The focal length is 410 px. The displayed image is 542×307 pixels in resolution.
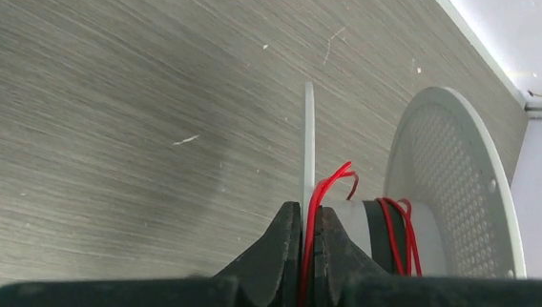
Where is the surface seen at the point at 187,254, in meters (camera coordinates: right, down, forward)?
(-0.076, 0.093, 0.387)

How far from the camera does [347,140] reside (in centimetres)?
49.5

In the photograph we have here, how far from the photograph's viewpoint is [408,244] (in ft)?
0.566

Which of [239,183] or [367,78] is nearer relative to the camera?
[239,183]

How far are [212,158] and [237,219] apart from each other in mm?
68

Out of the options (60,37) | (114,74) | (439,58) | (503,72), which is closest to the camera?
(60,37)

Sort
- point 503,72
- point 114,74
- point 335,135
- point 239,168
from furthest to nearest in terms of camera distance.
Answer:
point 503,72 > point 335,135 > point 239,168 > point 114,74

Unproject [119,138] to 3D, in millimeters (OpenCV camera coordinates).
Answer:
(-120, -12, 344)

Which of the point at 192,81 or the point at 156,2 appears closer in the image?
the point at 156,2

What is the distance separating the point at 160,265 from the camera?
373 mm

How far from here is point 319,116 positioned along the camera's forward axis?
0.465 m

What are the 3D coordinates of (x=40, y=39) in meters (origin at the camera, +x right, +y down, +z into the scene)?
(-0.160, -0.080, 0.307)

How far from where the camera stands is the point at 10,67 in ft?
0.978

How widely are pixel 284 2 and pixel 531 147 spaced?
0.670 metres

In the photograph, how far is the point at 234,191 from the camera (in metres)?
0.410

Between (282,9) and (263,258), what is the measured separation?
0.373 m

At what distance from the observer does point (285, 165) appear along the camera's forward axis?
17.47 inches

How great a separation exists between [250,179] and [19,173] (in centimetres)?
19.3

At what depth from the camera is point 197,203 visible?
1.271 ft

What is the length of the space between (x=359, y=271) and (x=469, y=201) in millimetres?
84

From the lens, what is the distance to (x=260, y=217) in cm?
43.0

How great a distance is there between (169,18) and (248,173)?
0.159m

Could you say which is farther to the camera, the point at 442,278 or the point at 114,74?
the point at 114,74
